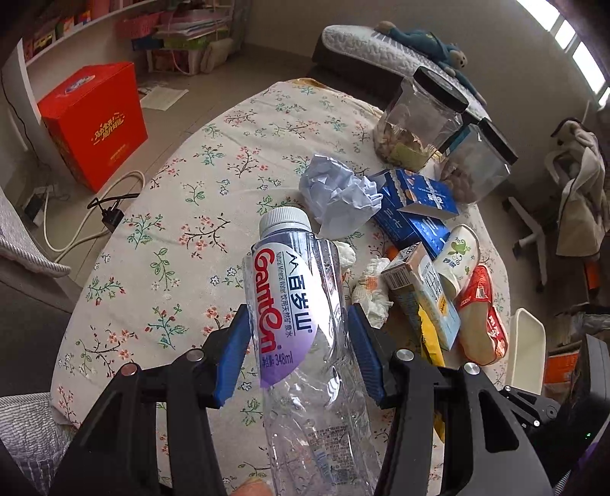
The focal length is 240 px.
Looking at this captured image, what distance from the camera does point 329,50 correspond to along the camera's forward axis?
0.44 metres

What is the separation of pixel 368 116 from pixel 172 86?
878 mm

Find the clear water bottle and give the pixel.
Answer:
(300, 327)

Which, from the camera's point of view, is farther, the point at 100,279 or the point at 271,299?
the point at 100,279

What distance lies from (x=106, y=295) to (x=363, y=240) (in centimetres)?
29.0

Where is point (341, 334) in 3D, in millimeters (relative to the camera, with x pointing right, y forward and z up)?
(19, 102, -37)

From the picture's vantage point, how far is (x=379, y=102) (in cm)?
52.3

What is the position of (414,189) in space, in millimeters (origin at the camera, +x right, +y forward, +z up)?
(136, 249, 74)

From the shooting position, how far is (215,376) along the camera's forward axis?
7.1 cm

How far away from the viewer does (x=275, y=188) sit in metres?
0.27

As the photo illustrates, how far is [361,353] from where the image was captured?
0.09 m

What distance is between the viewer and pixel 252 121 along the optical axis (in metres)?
0.31

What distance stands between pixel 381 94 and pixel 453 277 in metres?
0.53

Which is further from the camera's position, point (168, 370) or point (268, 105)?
point (268, 105)

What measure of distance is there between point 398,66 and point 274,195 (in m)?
0.51

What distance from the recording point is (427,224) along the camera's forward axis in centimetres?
25.7

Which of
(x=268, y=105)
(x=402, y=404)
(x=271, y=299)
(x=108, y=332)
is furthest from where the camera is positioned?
(x=268, y=105)

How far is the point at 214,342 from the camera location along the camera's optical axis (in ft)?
0.28
